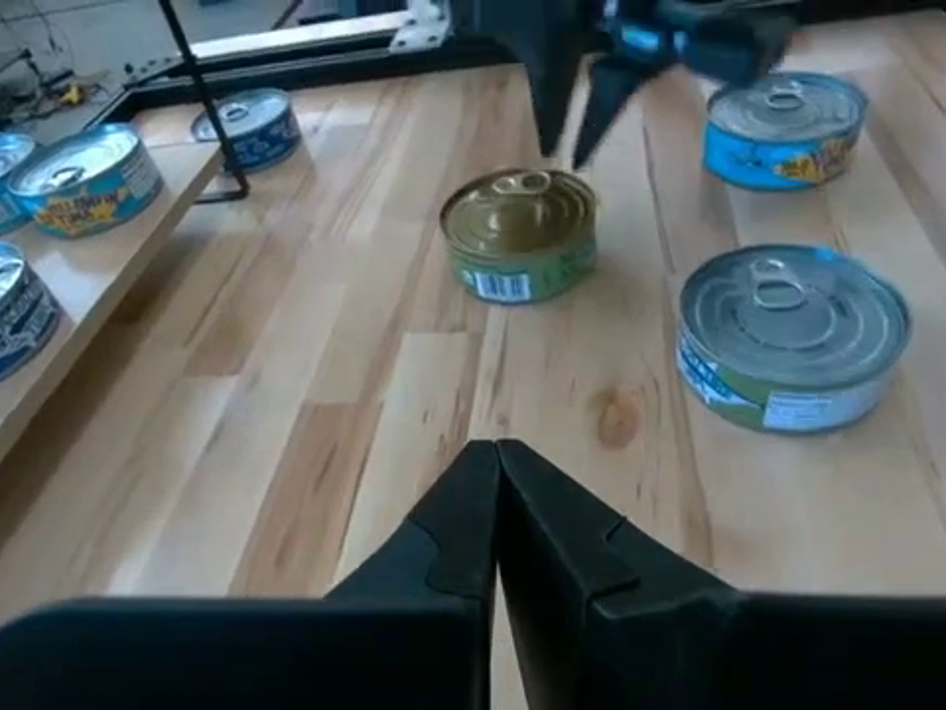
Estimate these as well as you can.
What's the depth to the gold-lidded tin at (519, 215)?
about 32.3 centimetres

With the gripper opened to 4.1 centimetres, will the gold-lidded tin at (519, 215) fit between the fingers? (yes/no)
no

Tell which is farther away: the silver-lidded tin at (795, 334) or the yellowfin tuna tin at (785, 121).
the yellowfin tuna tin

